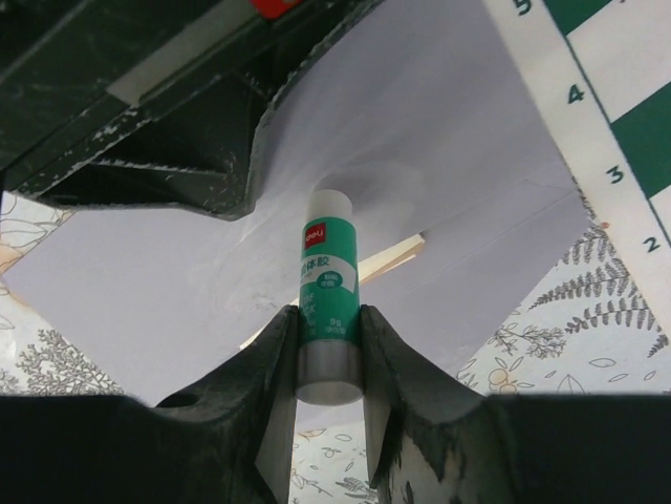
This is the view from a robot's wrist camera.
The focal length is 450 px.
The spot at pixel 301,413: how much farther than the spot at pixel 125,172?
=> approximately 9.8 cm
The spot at pixel 503,313: how much farther than the spot at pixel 19,76?
=> approximately 14.2 cm
The spot at pixel 521,168: how much farther than the spot at pixel 189,145?
=> approximately 5.1 cm
Give me the depth of the spot at pixel 42,208.
=> approximately 18.2 cm
Distance, the spot at pixel 19,76 to the spot at pixel 503,313?
=> approximately 19.2 cm
Please estimate how far the spot at pixel 125,172 lies from the spot at pixel 521,168.
=> approximately 14.0 cm
